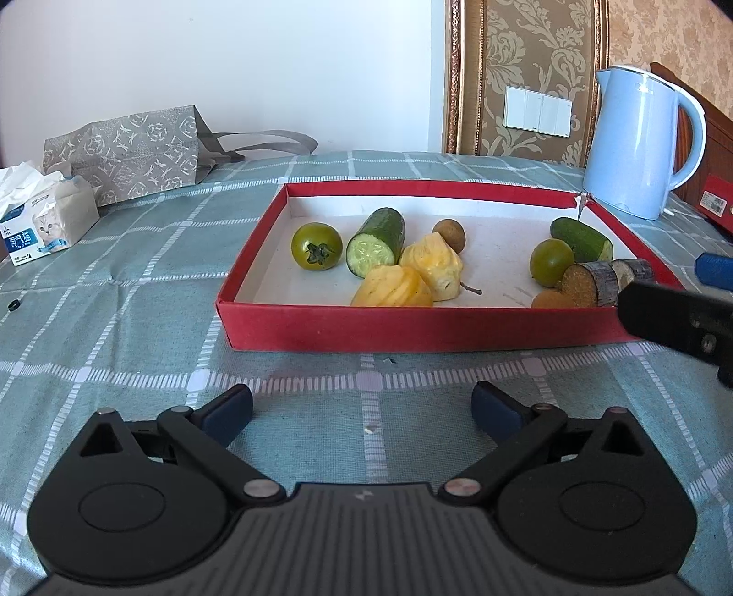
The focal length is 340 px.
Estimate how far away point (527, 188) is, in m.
0.30
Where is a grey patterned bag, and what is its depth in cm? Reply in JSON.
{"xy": [133, 156], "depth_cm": 37.3}
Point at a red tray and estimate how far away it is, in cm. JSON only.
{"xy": [306, 315], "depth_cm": 15.9}
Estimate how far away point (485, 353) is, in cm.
17.8
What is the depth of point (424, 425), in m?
0.14
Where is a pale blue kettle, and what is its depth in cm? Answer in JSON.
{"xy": [630, 166], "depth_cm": 36.1}
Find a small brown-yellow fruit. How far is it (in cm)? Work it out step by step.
Pixel: (449, 228)
Edge pixels: (439, 221), (465, 245)
Span in the image = √((465 - 439)² + (245 - 221)²) = 35 px
Real span ≈ 2.6 cm
Depth = focal length · real span / span in the image = 340 · 2.6 / 35 = 25.3 cm
